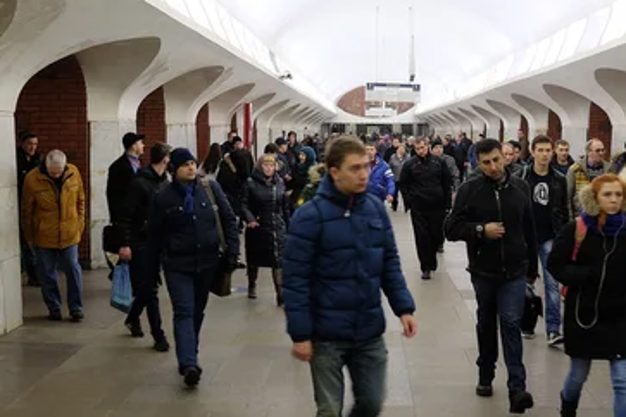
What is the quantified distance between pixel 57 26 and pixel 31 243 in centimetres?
203

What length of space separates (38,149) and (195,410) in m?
6.19

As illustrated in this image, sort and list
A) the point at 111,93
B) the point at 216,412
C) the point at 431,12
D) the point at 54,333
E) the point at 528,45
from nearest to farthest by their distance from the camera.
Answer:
1. the point at 216,412
2. the point at 54,333
3. the point at 111,93
4. the point at 528,45
5. the point at 431,12

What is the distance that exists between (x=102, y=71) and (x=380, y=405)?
24.6 ft

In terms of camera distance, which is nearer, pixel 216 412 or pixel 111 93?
pixel 216 412

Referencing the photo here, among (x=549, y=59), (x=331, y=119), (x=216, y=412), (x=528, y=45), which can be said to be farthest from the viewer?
(x=331, y=119)

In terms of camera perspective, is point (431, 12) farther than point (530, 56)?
Yes

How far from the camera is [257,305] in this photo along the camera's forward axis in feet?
27.1

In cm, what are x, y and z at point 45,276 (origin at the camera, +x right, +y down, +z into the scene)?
(-242, 61, 754)

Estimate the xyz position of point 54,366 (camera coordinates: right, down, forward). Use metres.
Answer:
(-1.86, 1.13, 6.02)

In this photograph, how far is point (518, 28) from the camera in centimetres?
2104

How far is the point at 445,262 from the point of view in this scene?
36.3 feet

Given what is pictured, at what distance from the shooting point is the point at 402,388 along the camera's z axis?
17.9 ft

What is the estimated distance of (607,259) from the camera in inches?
162

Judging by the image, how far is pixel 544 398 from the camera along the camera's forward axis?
5.21 meters

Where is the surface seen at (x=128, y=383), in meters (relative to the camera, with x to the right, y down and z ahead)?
(-1.22, 1.16, 5.57)

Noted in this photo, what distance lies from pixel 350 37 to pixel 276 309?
25346mm

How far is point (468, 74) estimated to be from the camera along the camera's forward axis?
1393 inches

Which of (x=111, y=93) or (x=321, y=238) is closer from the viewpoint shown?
(x=321, y=238)

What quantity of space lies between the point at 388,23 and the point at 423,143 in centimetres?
1971

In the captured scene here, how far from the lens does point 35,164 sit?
8.39m

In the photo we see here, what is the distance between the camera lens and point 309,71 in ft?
123

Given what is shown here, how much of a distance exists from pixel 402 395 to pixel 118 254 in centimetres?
253
